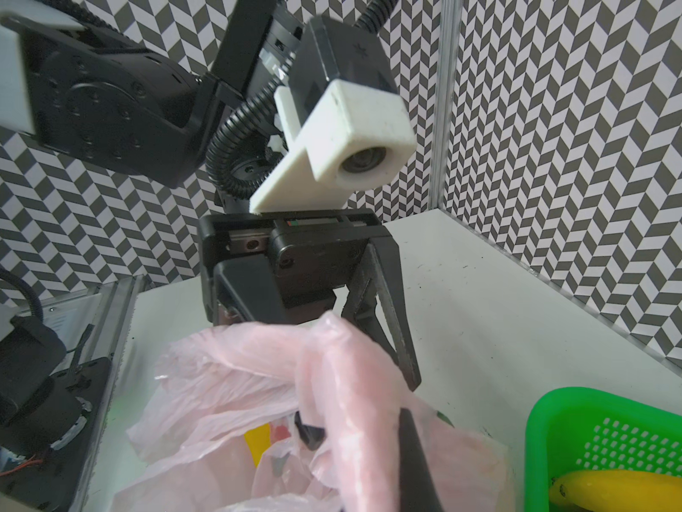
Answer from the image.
the spot at pixel (151, 120) z-depth: 18.2 cm
the spot at pixel (231, 27) distance from viewpoint: 17.4 cm
point-to-point distance the spot at pixel (380, 479)–the spot at pixel (628, 90): 54.9 cm
the spot at pixel (380, 479) depth (from camera): 6.0 cm
the spot at pixel (674, 72) camera depth: 30.2 cm
the spot at pixel (93, 113) depth estimate: 17.9 cm
measured depth of the spot at pixel (397, 188): 76.8 cm
measured depth of the spot at pixel (628, 90): 34.8 cm
